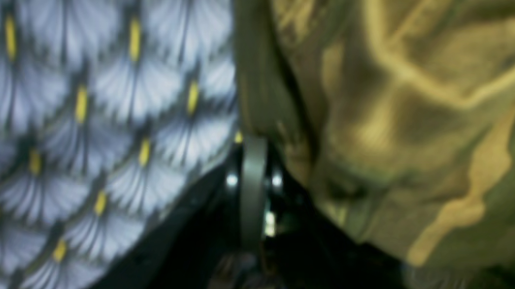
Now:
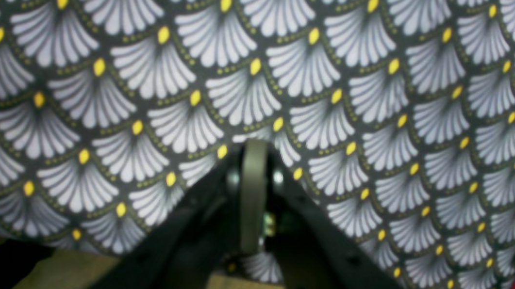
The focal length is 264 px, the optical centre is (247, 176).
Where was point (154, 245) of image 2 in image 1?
on the gripper
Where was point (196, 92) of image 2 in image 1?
moved
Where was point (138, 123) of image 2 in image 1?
moved
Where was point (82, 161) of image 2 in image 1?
moved
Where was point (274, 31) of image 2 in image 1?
out of view
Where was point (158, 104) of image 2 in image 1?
moved
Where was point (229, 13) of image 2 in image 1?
out of view
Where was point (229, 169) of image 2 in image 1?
on the gripper
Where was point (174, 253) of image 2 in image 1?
on the gripper
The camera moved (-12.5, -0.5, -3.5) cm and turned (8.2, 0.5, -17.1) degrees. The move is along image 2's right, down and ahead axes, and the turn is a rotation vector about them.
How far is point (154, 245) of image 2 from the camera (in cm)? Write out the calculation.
Match in image 1: it moves with the camera, so can't triangulate
Depth by eye ≈ 6.8 cm
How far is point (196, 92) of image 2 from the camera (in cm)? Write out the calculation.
Match in image 1: it moved, so can't triangulate
Depth by eye ≈ 11.5 cm
